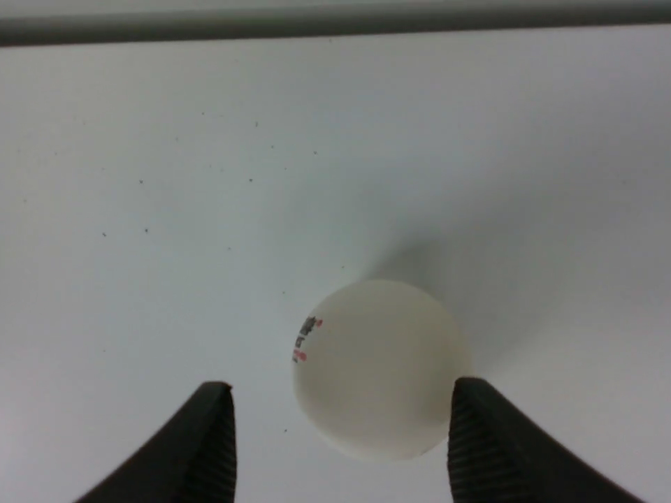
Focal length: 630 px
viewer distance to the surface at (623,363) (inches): 6
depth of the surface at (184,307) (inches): 6
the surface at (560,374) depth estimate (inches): 6
